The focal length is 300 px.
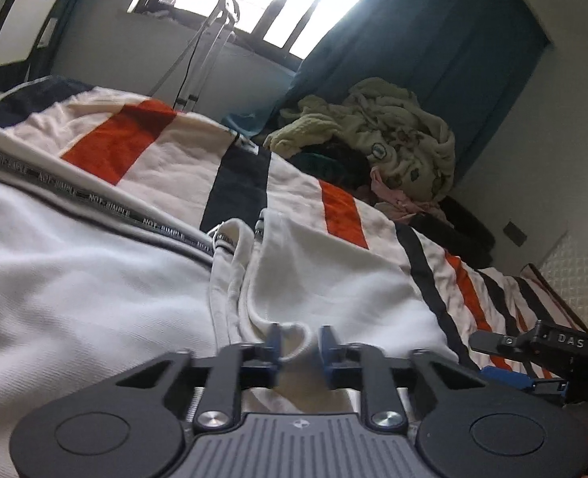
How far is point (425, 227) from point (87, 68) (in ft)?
6.57

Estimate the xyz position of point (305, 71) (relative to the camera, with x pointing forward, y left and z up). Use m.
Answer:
(1.410, -0.056, 0.895)

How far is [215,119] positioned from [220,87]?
185mm

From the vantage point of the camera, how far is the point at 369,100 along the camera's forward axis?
4.873 ft

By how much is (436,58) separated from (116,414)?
6.910 ft

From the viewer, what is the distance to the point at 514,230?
1491 millimetres

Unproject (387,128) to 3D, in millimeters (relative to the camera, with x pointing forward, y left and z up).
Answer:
(1435, -481, 584)

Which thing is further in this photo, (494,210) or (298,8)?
(494,210)

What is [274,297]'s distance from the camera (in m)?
0.24

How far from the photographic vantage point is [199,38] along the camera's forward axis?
1.15 m

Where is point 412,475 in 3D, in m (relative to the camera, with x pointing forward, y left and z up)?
(0.039, -0.022, -0.044)

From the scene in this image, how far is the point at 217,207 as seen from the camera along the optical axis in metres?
0.38

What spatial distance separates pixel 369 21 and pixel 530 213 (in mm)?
1475

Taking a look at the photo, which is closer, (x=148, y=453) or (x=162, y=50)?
(x=148, y=453)

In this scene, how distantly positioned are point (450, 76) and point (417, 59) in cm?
27.5

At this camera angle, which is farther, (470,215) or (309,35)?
(470,215)

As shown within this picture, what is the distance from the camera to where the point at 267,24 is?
1.43 metres

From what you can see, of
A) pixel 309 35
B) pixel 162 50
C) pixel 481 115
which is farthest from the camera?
pixel 481 115

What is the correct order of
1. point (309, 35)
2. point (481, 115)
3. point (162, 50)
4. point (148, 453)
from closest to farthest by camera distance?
point (148, 453) → point (162, 50) → point (309, 35) → point (481, 115)

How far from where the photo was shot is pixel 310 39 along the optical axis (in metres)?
1.50

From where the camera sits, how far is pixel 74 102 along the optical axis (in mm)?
357

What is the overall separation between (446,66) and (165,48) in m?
1.70

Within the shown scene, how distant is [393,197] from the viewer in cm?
137.0
